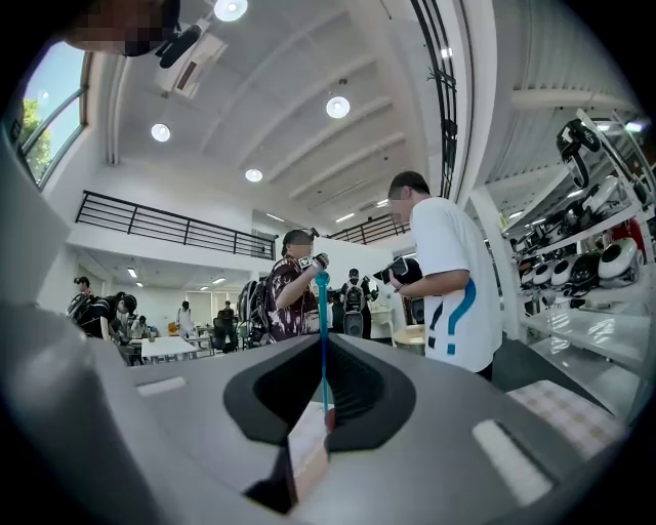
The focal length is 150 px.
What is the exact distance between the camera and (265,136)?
147.87 inches

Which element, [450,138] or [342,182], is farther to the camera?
[342,182]

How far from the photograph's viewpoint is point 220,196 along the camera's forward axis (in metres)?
4.31

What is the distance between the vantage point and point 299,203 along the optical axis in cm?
699.1

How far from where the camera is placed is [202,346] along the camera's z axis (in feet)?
10.17

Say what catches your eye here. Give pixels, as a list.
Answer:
- white shirt (440, 241)

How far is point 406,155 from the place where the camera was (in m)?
4.78

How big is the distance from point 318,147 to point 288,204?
2.81 metres

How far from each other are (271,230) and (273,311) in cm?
596.7

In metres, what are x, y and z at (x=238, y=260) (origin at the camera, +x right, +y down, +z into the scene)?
(-2.747, 0.021, 4.329)

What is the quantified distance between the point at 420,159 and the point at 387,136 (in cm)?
134.5

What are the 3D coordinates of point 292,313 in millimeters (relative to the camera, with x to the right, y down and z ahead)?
(-222, 327, 914)

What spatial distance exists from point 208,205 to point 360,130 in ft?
17.40

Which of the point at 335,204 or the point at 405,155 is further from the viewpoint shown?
the point at 335,204

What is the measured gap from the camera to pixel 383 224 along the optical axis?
5000mm

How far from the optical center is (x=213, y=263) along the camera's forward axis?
3.77 metres

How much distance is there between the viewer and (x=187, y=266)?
3.41 metres
